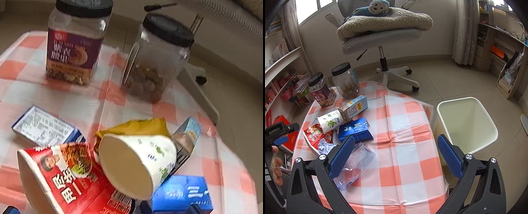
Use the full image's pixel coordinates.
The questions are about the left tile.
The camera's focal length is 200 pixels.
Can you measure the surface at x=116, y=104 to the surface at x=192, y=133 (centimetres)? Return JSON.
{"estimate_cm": 15.4}
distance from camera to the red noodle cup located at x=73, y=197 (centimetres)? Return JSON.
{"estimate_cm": 19.4}
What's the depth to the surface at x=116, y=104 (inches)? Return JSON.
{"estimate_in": 15.1}
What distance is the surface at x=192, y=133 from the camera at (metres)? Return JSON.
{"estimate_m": 0.301}
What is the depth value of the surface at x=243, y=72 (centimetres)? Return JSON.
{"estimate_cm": 133.2}
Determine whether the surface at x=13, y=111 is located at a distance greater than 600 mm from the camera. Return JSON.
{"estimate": false}
